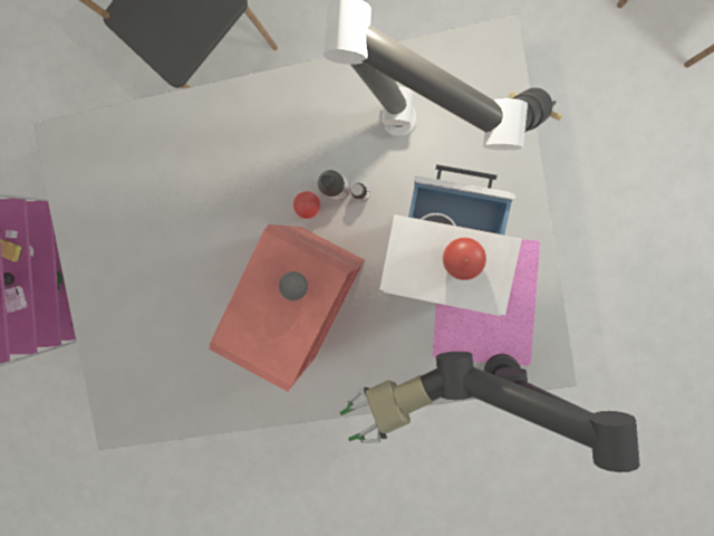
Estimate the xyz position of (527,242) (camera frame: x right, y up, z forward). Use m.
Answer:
(0.484, 0.071, 1.446)

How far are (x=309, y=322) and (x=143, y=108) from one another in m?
0.892

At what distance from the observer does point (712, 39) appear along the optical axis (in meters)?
2.137

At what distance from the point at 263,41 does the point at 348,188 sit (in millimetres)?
1279

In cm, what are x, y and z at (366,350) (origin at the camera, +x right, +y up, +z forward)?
(2.8, -24.5, 152.0)

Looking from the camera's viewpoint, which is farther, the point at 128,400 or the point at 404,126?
the point at 128,400

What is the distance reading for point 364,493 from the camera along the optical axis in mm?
2436

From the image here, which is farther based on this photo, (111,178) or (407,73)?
(111,178)

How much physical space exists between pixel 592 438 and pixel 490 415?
4.817ft

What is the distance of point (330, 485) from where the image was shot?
2452mm

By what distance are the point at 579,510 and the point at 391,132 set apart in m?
1.965

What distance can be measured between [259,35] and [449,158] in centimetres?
137.7

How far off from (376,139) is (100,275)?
958mm

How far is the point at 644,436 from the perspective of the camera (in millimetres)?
2271

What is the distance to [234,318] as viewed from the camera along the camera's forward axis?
1.212 m

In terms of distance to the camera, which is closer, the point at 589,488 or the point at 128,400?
the point at 128,400

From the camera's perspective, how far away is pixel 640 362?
7.390 feet

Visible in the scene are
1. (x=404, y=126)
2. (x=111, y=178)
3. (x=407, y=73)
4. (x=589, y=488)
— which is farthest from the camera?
(x=589, y=488)

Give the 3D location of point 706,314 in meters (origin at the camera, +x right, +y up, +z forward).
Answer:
(1.519, -0.201, 2.208)

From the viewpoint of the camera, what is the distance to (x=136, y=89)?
243.7cm

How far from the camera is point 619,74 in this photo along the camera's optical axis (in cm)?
218.7

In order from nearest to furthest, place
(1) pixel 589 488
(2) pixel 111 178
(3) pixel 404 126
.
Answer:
(3) pixel 404 126
(2) pixel 111 178
(1) pixel 589 488

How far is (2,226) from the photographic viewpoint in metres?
2.075
